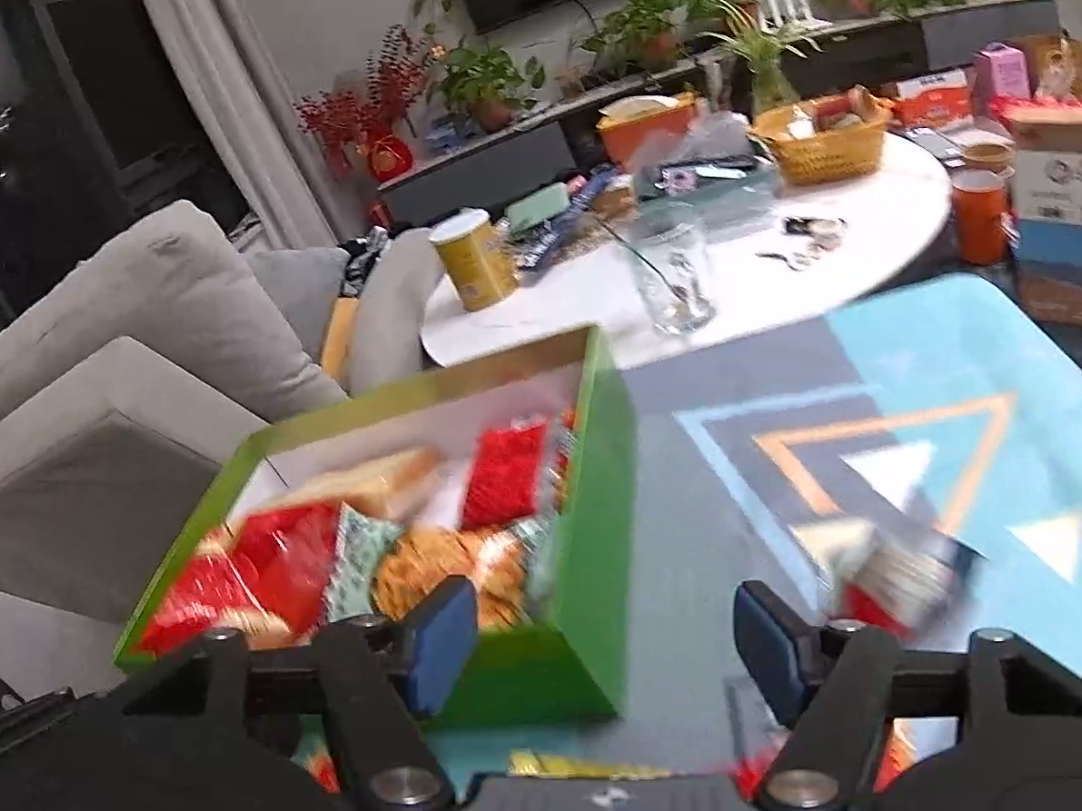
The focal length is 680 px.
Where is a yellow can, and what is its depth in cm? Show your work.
Location: (475, 262)
Endpoints: (446, 273), (502, 245)
Apparent size = sqrt((502 - 446)^2 + (273 - 245)^2) = 63 px
Physical size: about 8.3 cm
Depth = focal length * physical size / apparent size = 680 * 8.3 / 63 = 89.6 cm
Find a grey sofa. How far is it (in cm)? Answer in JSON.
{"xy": [97, 408], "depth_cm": 40.4}
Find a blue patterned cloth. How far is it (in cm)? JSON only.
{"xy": [1005, 408], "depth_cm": 29.6}
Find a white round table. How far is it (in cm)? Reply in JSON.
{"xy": [852, 225], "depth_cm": 71.0}
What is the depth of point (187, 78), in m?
1.674
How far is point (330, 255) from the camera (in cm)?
76.1
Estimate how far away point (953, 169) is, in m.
0.763
